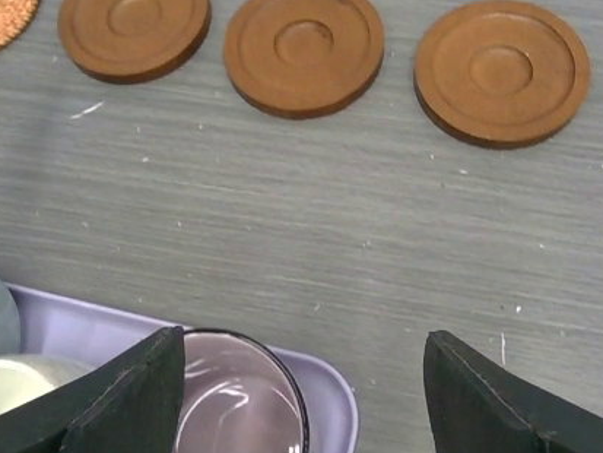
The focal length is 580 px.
Q: What's the straight distance from point column 18, row 414 over to point column 494, row 377, in centimeters? Number only.
A: 8.1
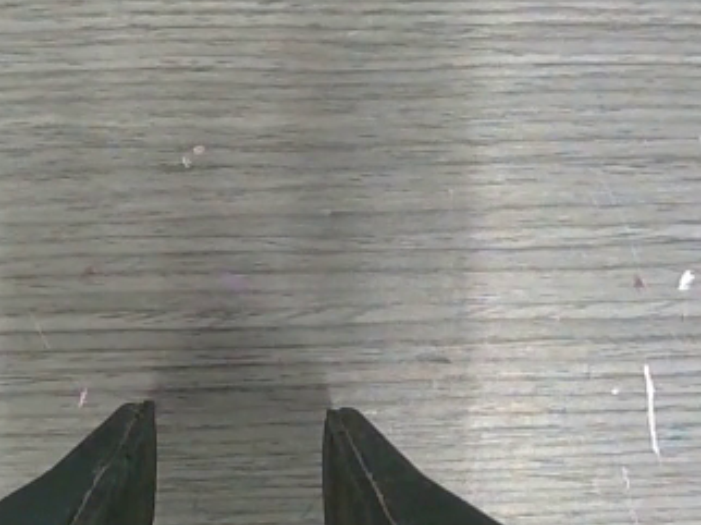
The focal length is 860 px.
Q: What's the straight distance from point column 353, row 282 over to point column 197, row 384, in centimeters? Number only.
A: 3.4
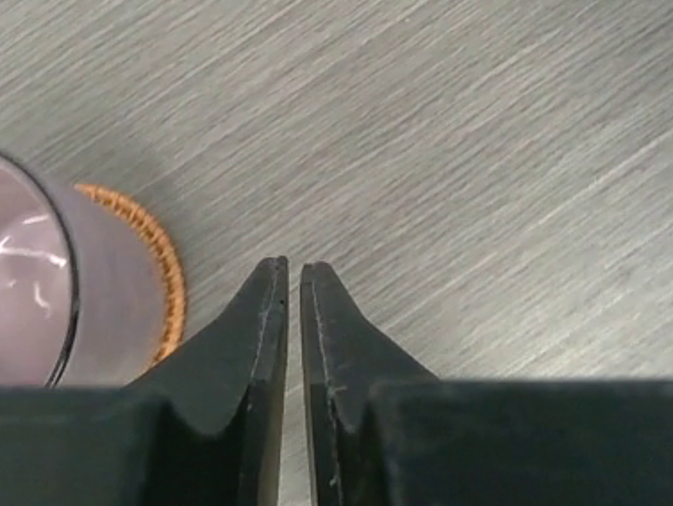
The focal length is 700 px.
Q: What's the straight distance from point column 647, row 161 over to point column 300, row 238, in centimeters? Number only.
A: 13.1
